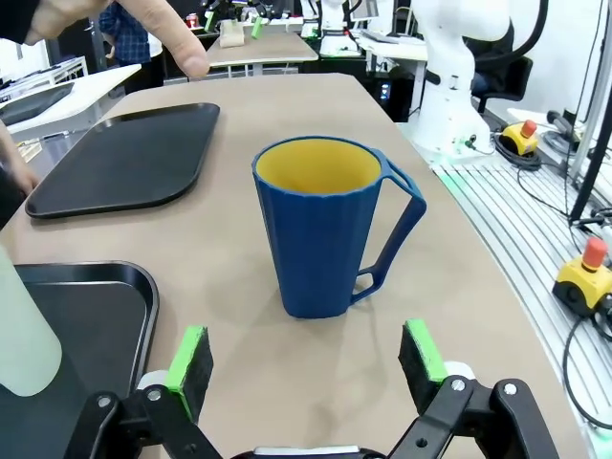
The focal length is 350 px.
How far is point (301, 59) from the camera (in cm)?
158.5
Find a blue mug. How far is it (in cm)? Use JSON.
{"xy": [325, 229], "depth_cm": 19.5}
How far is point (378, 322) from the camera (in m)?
0.255
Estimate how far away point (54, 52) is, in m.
3.661
